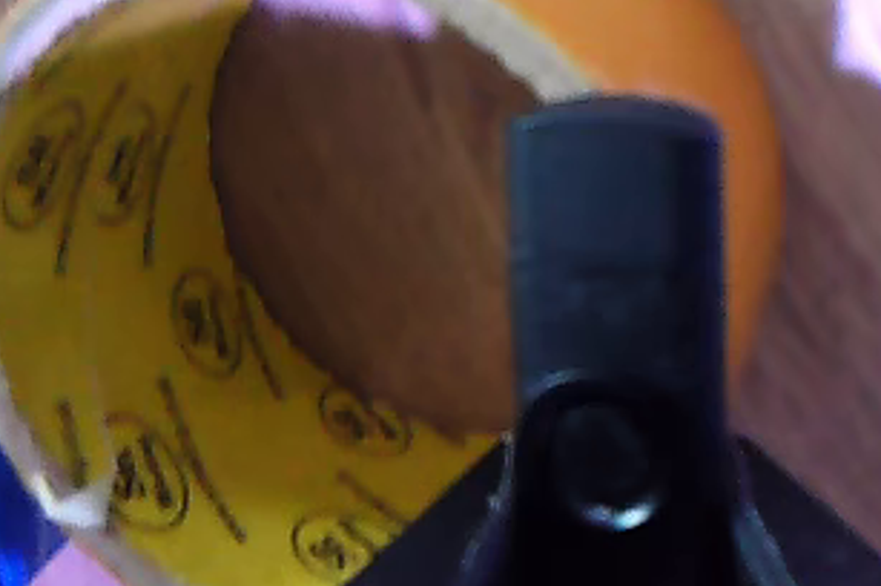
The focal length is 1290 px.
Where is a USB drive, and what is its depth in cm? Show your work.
Pixel: (615, 455)
Opposite edges: (516, 458), (728, 455)
Size in pixels = sqrt((728 - 516)^2 + (458 - 455)^2) = 212 px
Physical size: about 1.9 cm
Distance from the camera = focal length * physical size / size in pixels = 1290 * 1.9 / 212 = 11.6 cm
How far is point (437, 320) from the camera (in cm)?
18.3
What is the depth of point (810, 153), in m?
0.161
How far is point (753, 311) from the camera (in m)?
0.155
